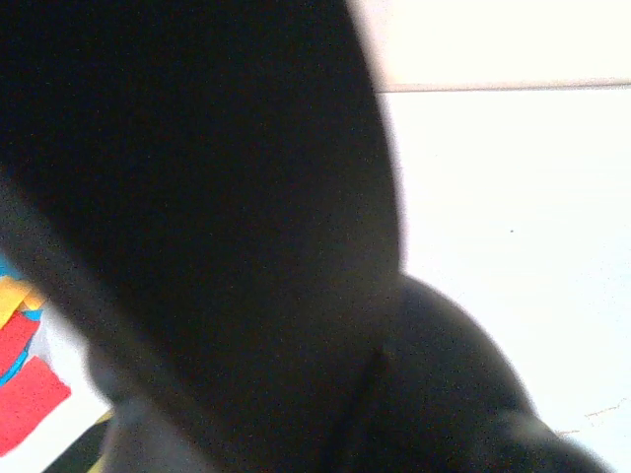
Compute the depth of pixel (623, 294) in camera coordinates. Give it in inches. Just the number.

12.2

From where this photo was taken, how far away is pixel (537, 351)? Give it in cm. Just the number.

28.9

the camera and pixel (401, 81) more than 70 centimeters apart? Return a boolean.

false

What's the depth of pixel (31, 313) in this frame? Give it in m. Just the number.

0.355

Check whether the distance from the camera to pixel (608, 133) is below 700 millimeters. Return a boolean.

true

